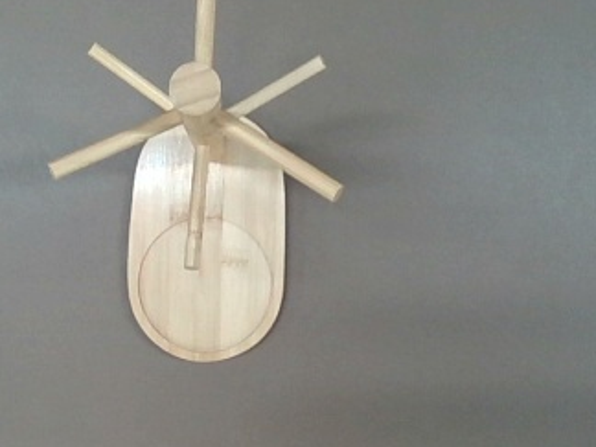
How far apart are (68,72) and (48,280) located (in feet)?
0.60

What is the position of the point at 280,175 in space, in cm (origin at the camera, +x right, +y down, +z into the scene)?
(-1.7, -4.0, 63.2)

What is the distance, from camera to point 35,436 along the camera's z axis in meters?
0.62

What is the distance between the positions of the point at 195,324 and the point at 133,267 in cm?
7.5

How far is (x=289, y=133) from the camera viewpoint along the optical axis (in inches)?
25.23

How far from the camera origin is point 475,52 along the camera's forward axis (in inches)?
25.86

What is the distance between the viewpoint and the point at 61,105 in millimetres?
621

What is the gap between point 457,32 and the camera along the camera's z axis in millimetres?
655

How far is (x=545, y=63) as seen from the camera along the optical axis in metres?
0.66

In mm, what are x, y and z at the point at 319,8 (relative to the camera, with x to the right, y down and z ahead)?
(15, -181, 643)

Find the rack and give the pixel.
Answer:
(206, 214)

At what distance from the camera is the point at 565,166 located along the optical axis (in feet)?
2.18

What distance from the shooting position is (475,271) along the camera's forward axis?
65.8 centimetres

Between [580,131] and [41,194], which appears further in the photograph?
[580,131]

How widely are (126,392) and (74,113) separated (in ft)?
0.84

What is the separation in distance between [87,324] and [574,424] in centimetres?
45.3

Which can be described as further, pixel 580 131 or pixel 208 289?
pixel 580 131
